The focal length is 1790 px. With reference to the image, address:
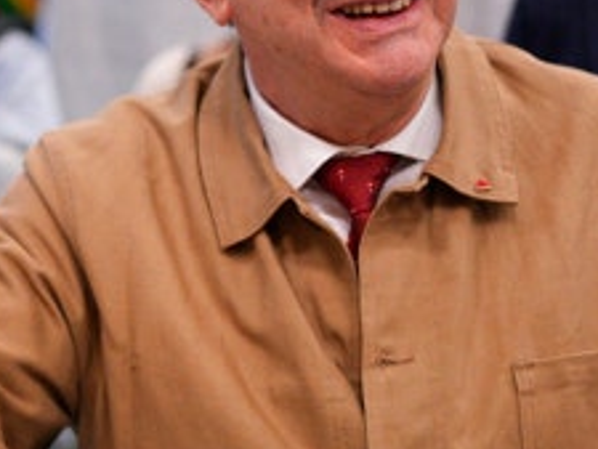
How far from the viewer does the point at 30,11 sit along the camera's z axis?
806cm

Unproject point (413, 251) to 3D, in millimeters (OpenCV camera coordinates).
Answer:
(100, 23, 1569)

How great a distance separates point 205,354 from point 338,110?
25cm

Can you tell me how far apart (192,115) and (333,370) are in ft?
1.00

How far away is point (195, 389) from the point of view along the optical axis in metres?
1.57

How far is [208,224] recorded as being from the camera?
161 cm

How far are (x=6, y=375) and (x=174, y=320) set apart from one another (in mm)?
153

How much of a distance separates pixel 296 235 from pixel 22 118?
1.75 metres

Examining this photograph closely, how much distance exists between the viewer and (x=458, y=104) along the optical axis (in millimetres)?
1625

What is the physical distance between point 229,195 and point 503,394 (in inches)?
11.7

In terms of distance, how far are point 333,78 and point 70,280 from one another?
0.30 m

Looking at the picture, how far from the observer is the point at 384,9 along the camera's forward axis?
1573 mm

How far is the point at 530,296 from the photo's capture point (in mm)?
1579

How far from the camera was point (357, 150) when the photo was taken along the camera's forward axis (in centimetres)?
163

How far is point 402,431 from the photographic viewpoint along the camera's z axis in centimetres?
152

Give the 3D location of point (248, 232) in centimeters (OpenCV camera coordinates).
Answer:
(-4, 1, 158)

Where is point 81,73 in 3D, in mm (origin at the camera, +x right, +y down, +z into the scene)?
(-500, -348, 4097)

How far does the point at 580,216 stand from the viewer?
161 cm
